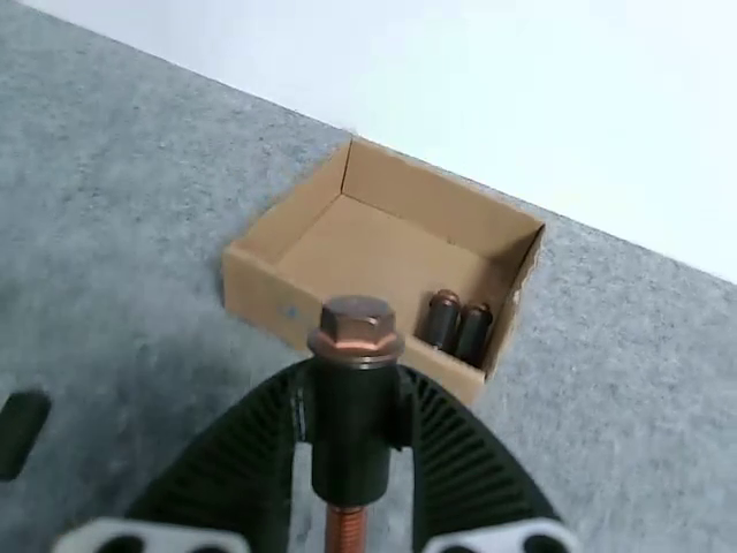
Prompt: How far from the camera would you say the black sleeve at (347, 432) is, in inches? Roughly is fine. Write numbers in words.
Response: four inches

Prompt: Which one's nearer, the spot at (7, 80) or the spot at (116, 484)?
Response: the spot at (116, 484)

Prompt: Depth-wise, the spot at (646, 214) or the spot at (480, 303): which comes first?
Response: the spot at (480, 303)

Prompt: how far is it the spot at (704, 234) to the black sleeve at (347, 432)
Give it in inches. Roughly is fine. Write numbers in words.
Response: sixteen inches

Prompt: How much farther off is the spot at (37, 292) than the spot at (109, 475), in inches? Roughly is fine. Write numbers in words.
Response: two inches

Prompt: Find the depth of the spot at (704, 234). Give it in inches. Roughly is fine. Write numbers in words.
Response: seventeen inches

